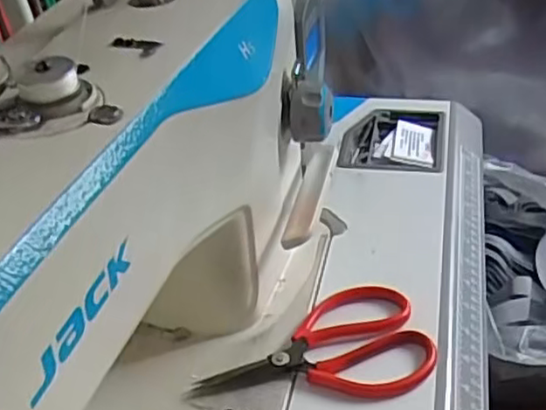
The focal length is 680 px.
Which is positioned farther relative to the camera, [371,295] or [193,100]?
[371,295]

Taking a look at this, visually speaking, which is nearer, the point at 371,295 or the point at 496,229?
the point at 371,295

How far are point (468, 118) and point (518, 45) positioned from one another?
0.807ft

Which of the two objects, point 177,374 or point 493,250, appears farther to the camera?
point 493,250

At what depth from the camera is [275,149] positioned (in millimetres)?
478

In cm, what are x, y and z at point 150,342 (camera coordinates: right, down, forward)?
(-8.7, 9.8, 48.6)

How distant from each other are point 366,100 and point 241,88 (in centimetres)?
39.4

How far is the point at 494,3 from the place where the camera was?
1060 mm

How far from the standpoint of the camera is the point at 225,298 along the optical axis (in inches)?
18.60

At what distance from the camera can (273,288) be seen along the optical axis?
1.717 feet

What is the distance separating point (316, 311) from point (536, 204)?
47.7 centimetres

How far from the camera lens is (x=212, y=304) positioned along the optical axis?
0.474 m

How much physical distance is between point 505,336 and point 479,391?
0.244 m

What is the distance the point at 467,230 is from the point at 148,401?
30.1 cm

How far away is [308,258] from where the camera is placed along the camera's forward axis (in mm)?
553

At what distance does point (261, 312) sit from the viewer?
0.500m

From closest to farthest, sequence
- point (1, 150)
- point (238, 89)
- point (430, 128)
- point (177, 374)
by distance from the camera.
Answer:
point (1, 150), point (238, 89), point (177, 374), point (430, 128)

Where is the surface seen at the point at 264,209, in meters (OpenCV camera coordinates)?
(-0.006, 0.003, 0.489)

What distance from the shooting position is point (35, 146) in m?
0.265

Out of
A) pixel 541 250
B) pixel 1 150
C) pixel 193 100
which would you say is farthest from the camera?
pixel 541 250

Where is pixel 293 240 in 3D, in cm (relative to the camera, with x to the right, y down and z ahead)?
(1.4, 2.4, 45.2)

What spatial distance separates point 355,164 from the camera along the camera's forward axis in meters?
0.655

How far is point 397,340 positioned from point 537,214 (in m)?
0.437
